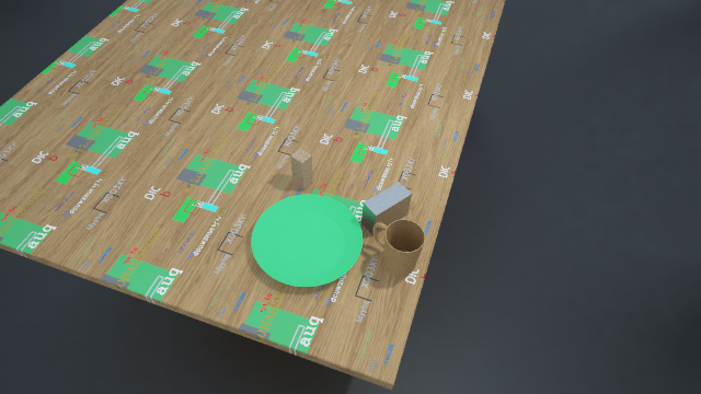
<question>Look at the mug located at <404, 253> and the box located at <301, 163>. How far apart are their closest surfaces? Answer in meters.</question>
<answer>0.21</answer>
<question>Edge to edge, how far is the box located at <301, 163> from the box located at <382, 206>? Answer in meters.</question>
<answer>0.16</answer>
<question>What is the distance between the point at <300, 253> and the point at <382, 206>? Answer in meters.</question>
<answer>0.20</answer>
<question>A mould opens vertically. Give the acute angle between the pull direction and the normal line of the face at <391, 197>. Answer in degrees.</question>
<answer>1</answer>
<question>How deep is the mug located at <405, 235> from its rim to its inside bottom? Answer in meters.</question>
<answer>0.10</answer>
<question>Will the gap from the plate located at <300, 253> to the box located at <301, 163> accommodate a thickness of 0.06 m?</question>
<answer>No</answer>
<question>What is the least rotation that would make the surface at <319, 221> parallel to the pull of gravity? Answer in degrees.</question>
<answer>90</answer>
